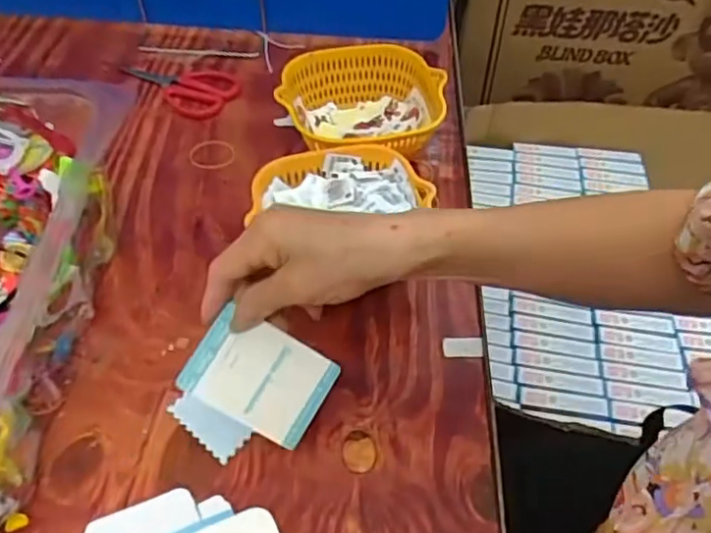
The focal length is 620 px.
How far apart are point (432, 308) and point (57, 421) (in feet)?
0.955

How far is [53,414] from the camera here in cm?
45.4

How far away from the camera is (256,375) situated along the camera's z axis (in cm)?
40.7

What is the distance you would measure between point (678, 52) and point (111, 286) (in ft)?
2.571

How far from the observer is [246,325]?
1.319ft

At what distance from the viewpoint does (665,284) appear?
37.7cm

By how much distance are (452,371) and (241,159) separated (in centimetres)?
30.3

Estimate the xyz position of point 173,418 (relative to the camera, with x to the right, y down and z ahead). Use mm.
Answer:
(-130, 109, 452)

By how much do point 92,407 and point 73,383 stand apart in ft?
0.091

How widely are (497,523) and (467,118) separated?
583 millimetres

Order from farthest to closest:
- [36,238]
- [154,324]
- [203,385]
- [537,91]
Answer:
1. [537,91]
2. [154,324]
3. [36,238]
4. [203,385]

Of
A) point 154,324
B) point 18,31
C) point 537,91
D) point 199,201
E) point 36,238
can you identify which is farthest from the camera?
point 537,91

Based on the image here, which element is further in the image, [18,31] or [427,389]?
[18,31]

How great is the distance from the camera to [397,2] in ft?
2.514

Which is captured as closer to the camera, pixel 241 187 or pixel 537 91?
pixel 241 187

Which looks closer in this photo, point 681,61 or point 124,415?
point 124,415

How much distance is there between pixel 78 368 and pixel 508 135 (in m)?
0.633

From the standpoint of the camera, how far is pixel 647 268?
374 millimetres

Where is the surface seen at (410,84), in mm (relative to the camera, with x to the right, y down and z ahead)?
(58, -189, 642)

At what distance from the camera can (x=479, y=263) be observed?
14.90 inches

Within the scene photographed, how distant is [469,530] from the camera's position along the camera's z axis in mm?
401

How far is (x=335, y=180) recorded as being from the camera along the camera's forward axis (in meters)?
0.546

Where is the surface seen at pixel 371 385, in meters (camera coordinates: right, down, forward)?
(0.013, 0.090, 0.470)
